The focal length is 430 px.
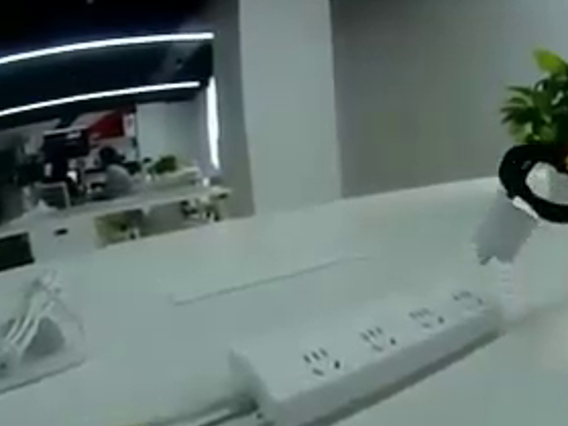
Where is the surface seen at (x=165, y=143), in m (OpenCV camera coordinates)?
(-1.455, -0.827, 5.063)

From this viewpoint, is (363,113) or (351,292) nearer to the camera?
(351,292)

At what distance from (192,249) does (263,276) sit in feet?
0.927

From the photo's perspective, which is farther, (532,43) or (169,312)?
(532,43)

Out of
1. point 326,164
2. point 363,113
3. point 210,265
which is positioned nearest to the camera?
point 210,265

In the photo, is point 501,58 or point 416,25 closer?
point 501,58

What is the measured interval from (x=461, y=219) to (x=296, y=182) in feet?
8.001

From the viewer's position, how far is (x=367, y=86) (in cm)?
372.0

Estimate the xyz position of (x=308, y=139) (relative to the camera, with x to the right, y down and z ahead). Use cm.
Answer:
(17.3, -54.6, 320.1)

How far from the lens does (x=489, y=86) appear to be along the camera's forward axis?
2.556 m

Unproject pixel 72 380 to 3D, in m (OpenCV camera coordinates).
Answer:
(-0.199, 0.142, 0.334)

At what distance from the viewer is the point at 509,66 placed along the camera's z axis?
7.792 feet

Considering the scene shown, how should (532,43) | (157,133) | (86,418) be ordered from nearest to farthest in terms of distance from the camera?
(86,418)
(532,43)
(157,133)

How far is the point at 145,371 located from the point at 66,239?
2121mm

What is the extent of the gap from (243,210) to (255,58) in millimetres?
1118

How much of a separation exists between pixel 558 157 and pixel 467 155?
278.2 centimetres

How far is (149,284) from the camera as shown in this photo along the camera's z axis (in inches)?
24.58

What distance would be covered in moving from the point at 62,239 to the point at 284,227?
174.4 centimetres

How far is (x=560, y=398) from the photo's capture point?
0.199m

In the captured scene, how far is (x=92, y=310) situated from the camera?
1.742 ft

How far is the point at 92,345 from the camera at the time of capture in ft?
1.344

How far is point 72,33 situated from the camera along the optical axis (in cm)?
419.0

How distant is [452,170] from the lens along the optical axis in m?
2.975
